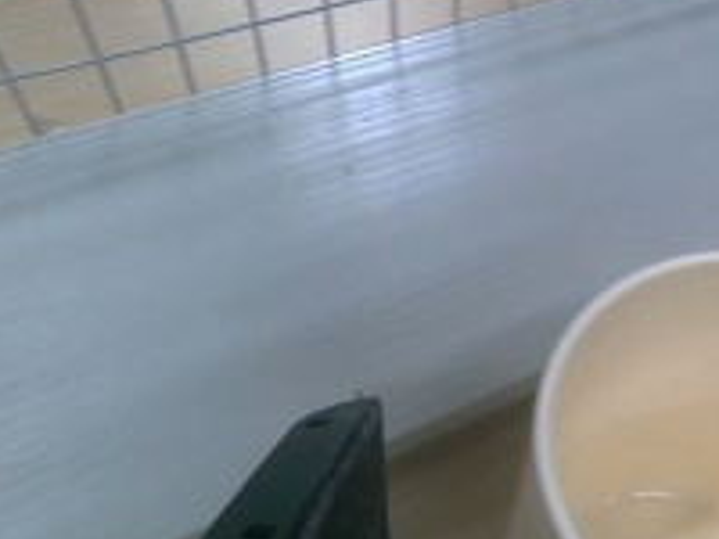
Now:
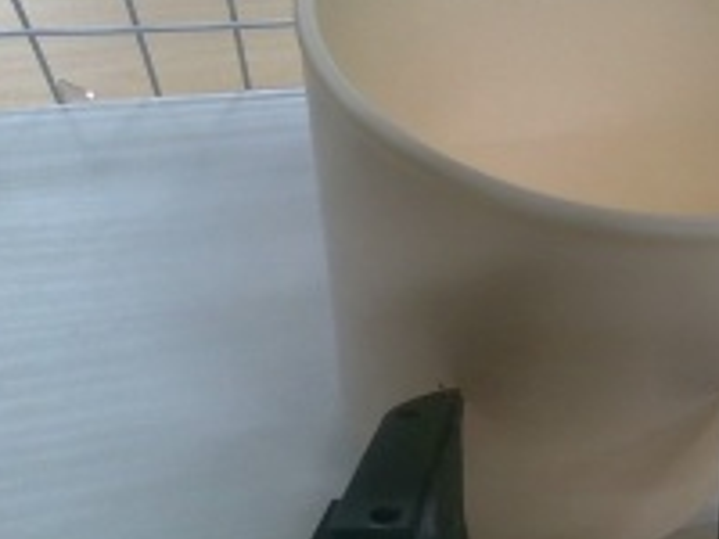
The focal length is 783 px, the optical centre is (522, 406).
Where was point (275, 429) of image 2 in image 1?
[329, 339]
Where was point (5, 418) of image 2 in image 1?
[120, 378]
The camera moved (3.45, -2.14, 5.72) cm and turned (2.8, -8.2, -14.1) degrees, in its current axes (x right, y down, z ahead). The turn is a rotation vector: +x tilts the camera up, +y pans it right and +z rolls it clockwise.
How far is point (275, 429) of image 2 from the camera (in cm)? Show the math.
Match in image 1: (329, 339)
Lens distortion: small
With the camera's turn undone = (329, 339) rotated by (-2.8, 8.2, 14.1) degrees = (461, 348)
Parallax in x = 461 - 275 = 186 px
Pixels from centre = 461 - 522 = -61 px
Depth = (focal length * move right - pixels from centre * move ahead) / parallax = (783 * 3.45 - (-61) * 5.72) / 186 = (2701.35 - (-348.92)) / 186 = 3050.27 / 186 = 16.4 cm
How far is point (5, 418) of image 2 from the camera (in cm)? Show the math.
Match in image 1: (120, 378)
Lens distortion: small
With the camera's turn undone = (120, 378) rotated by (-2.8, 8.2, 14.1) degrees = (266, 339)
Parallax in x = 266 - 5 = 261 px
Pixels from centre = 266 - 522 = -256 px
Depth = (focal length * move right - pixels from centre * move ahead) / parallax = (783 * 3.45 - (-256) * 5.72) / 261 = (2701.35 - (-1464.32)) / 261 = 4165.67 / 261 = 16.0 cm
